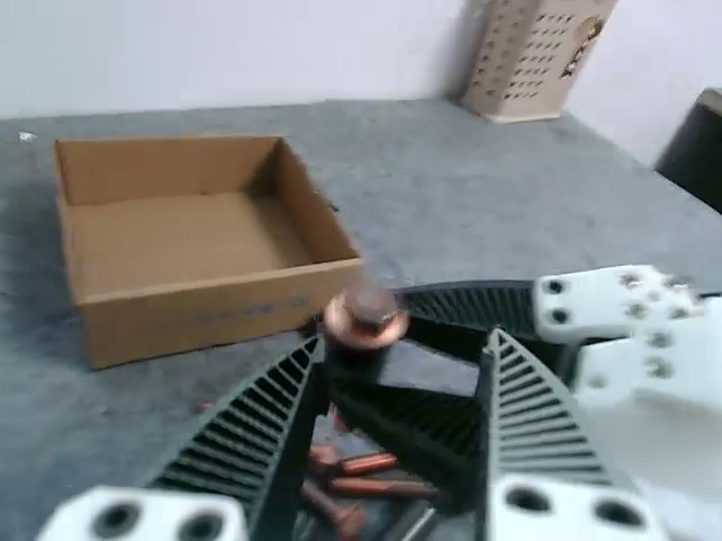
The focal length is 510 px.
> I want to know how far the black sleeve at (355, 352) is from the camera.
13.8 centimetres.
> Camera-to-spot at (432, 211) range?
46.3 centimetres.
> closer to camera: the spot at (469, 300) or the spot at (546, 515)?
The spot at (546, 515).
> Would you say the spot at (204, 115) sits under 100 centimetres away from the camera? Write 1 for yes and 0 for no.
1
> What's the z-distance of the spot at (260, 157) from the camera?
39.5 centimetres.
